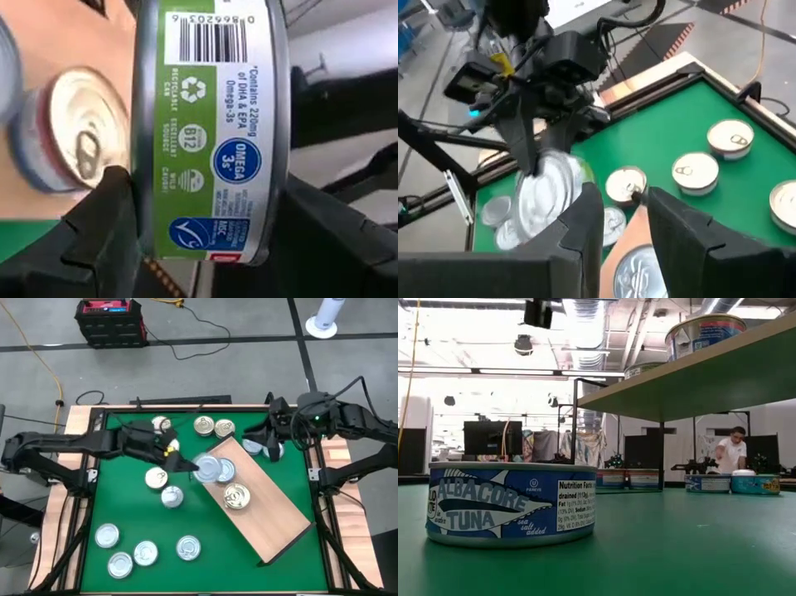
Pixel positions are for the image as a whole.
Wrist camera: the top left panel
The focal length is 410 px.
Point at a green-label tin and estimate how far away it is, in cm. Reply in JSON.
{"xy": [213, 114], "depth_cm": 8.6}
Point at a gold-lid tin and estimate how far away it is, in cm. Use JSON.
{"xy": [73, 126], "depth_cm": 26.6}
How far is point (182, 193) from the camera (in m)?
0.09
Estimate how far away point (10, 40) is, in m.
0.25
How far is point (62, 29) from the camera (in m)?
0.35
